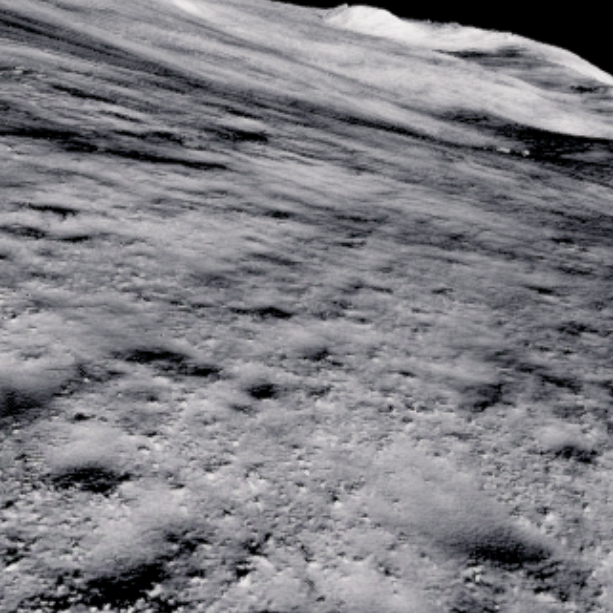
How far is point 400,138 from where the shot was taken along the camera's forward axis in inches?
1152

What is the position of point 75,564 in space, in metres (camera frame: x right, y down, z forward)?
(-1.77, 1.93, 4.64)

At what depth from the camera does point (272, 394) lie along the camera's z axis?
23.5 feet

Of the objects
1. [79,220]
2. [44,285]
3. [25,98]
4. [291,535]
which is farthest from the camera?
[25,98]

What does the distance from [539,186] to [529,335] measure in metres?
19.1

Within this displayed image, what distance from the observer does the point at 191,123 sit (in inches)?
711

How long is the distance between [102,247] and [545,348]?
7.36 metres

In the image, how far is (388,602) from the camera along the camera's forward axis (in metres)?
5.37

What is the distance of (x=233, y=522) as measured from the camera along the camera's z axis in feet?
18.0

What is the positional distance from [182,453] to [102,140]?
33.9ft

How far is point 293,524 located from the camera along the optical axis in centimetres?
569

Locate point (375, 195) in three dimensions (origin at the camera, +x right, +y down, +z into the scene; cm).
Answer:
(181, -312, 1708)

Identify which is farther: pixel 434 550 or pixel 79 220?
pixel 79 220

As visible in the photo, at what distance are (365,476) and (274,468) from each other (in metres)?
0.98

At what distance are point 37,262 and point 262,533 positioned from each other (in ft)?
16.2

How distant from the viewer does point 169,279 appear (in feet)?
28.9

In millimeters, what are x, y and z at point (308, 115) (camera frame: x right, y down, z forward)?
(-10, -8613, 26906)

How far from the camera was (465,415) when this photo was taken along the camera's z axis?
8096mm

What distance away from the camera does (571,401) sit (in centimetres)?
931

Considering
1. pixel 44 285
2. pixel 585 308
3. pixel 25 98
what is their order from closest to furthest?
1. pixel 44 285
2. pixel 585 308
3. pixel 25 98

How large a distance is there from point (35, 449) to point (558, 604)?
15.7ft

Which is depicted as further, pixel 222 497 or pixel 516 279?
pixel 516 279

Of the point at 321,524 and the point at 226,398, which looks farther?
the point at 226,398
